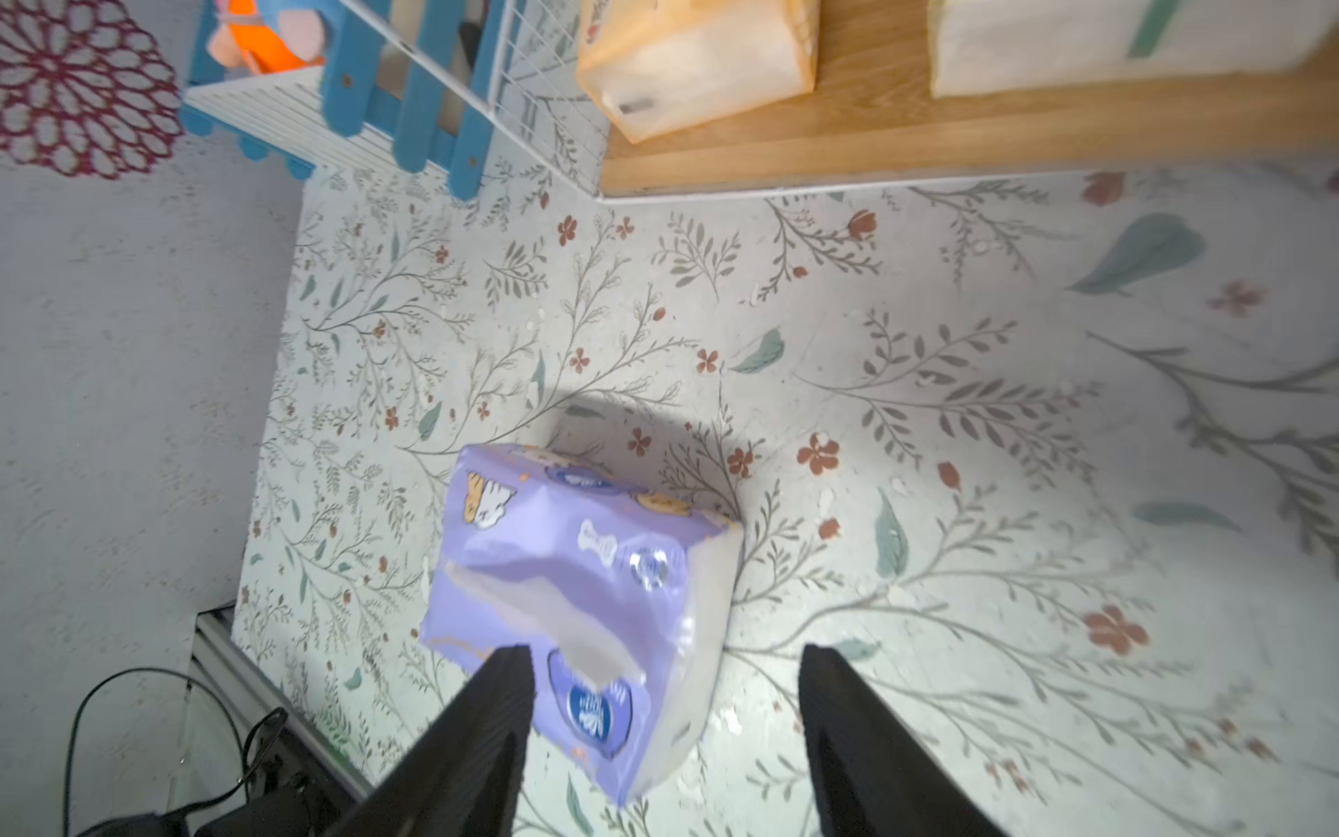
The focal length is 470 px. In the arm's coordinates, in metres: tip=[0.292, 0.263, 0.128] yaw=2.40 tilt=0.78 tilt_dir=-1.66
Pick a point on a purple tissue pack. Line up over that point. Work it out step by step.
Purple tissue pack: pixel (583, 568)
Spot straight below the gripper: (817, 573)
Error right in the picture ≈ -0.081 m
Error up in the picture ≈ 0.003 m
Picture right, in the arm's axes = (cos(yaw), sin(yaw)) = (cos(2.40), sin(2.40)) = (-0.737, 0.675)
Picture up, in the arm's axes = (-sin(yaw), cos(yaw)) = (-0.675, -0.737)
Move = error right · picture right + error up · picture up = -0.081 · (-0.737, 0.675) + 0.003 · (-0.675, -0.737) = (0.058, -0.057) m
Target = tip + move = (0.292, 0.263) + (0.058, -0.057) = (0.350, 0.206) m
Distance to move = √(0.058² + (-0.057)²) = 0.081 m
Lined up already (within 0.02 m)? 0.081 ≥ 0.02, so no
